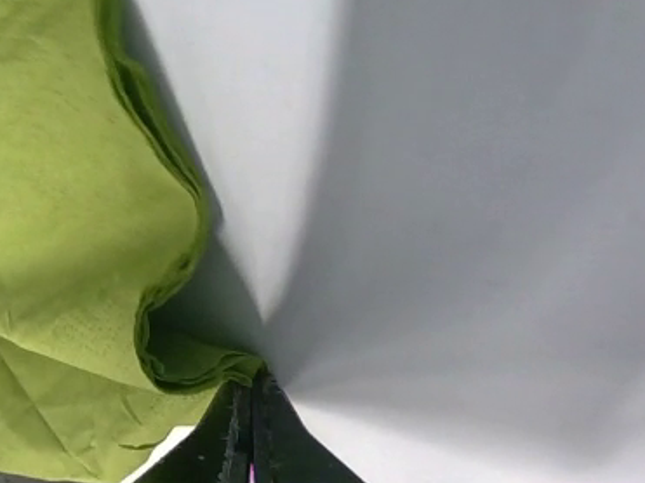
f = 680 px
depth from camera for the paper napkin located at (x=25, y=252)
Measure in centimeters. Reply in plain English.

Maybe 13.6 cm.

What's the z-distance of the spot at (x=480, y=346) from the camera? Measure in centimeters. Reply in plain English.

Maybe 10.8 cm.

What distance is the table located at (x=529, y=148) from the camera at? Measure in centimeters. Reply in plain English.

Approximately 7.8 cm.

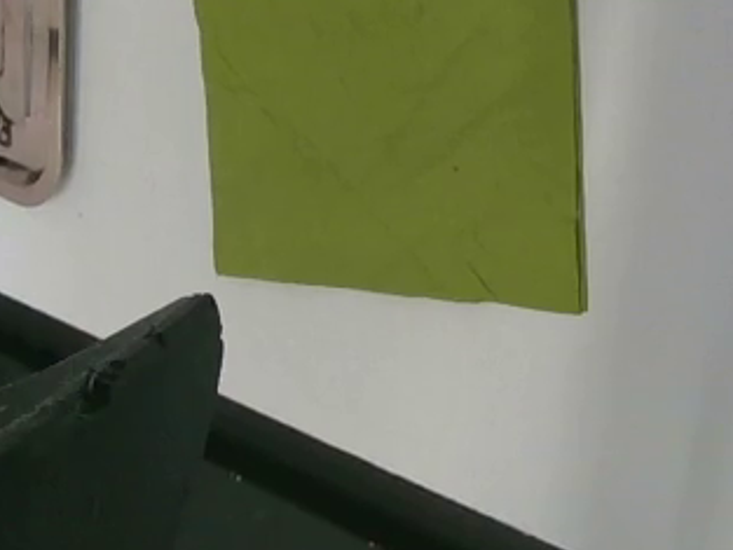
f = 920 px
depth from camera for the olive-green square paper napkin located at (x=399, y=47)
Measure in centimeters. Reply in plain English.

Maybe 37.6 cm.

What's the z-distance of the spot at (x=275, y=452) from the camera? Measure in centimeters. Reply in plain English.

Maybe 49.1 cm.

What distance is the spot at (x=375, y=239) from the camera at? Measure in centimeters. Reply in plain English.

Approximately 40.7 cm.

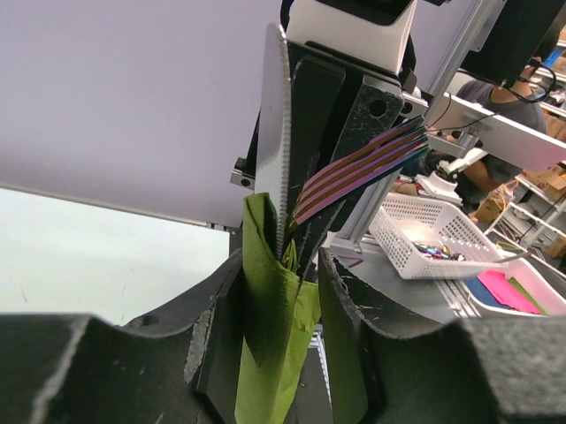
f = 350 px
depth from camera for the purple handles located at (x=354, y=171)
Measure in centimeters. Reply in plain English.

Maybe 10.1 cm.

What's the z-distance of the spot at (x=3, y=126) from the camera? Measure in centimeters. Reply in plain English.

Maybe 67.3 cm.

What distance is the spot at (x=309, y=155) from the camera at? Measure in centimeters. Reply in plain English.

Approximately 16.6 cm.

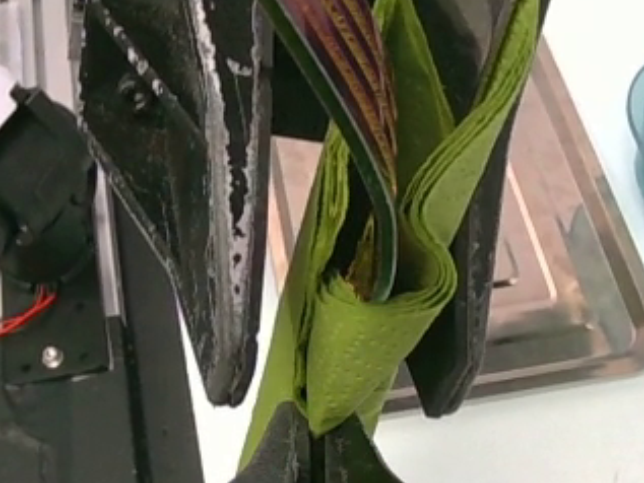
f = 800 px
depth from camera for the spot at (x=638, y=139)
Measure in centimeters. Reply in plain English.

Maybe 54.5 cm.

What's the z-distance of the spot at (x=194, y=100) from the camera? Measure in centimeters. Reply in plain English.

Maybe 12.7 cm.

What distance is the spot at (x=57, y=337) from the camera at? Measure in centimeters. Reply in plain English.

Approximately 54.7 cm.

